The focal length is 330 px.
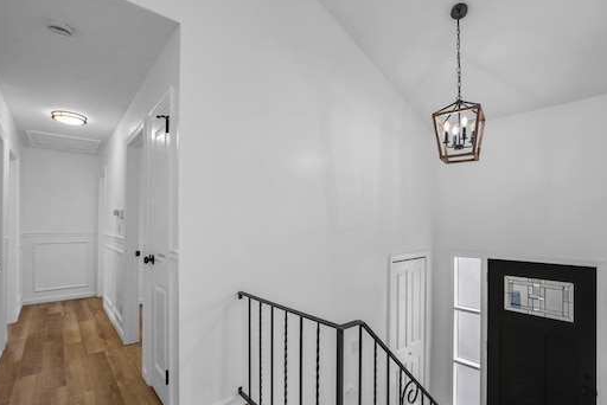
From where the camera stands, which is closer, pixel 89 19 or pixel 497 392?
pixel 89 19

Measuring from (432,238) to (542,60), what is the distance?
7.52 feet

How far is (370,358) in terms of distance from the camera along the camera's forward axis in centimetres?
331

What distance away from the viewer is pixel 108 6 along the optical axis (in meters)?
2.00

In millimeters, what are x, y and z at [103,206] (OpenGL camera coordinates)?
(-3016, -79, -4954)

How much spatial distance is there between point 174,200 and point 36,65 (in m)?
1.84

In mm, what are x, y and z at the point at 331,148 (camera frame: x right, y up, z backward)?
(261, 491, -3058)

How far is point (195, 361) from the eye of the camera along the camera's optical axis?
6.63 ft

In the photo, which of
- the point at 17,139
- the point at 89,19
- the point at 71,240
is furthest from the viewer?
the point at 71,240

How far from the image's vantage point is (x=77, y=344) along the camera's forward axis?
131 inches

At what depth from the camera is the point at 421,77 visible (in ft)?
12.0

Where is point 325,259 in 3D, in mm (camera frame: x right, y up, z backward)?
(200, -529, -2918)

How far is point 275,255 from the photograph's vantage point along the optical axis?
99.0 inches

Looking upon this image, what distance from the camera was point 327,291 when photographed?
115 inches

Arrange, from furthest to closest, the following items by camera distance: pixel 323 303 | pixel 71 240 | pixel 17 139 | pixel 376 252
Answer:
pixel 71 240, pixel 17 139, pixel 376 252, pixel 323 303

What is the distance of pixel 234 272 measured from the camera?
224 cm

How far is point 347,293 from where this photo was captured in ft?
10.3

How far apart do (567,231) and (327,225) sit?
102 inches

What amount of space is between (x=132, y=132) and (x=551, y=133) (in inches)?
174

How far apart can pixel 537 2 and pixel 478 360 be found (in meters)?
3.83

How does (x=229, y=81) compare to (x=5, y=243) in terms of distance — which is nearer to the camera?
(x=229, y=81)

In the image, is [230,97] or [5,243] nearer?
[230,97]

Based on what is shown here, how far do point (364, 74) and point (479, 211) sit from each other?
222 centimetres
